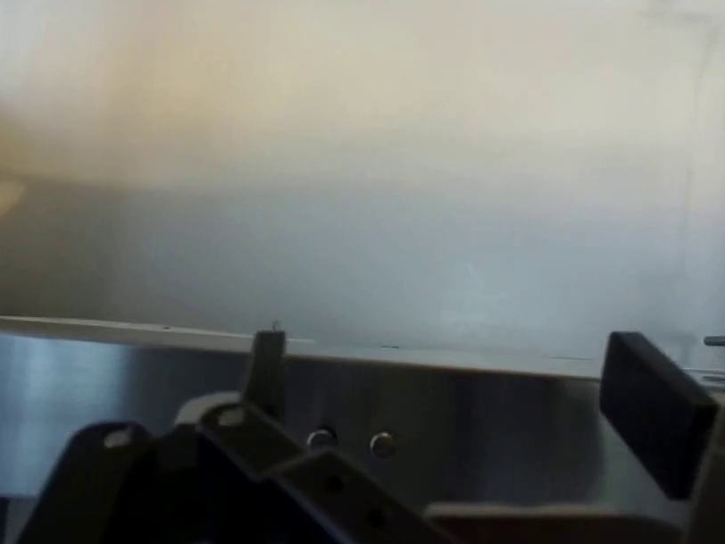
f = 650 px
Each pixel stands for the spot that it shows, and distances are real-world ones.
the spot at pixel (80, 152) to the spot at pixel (195, 248) straight line: 18.0 cm
the spot at pixel (282, 130) z-depth: 76.0 cm
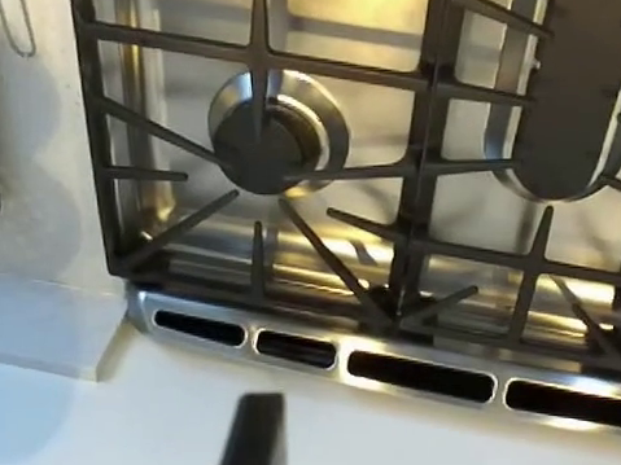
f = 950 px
the spot at pixel (362, 73) to the spot at pixel (222, 77) straight line: 13.1 cm
the spot at pixel (440, 223) z-depth: 86.8 cm
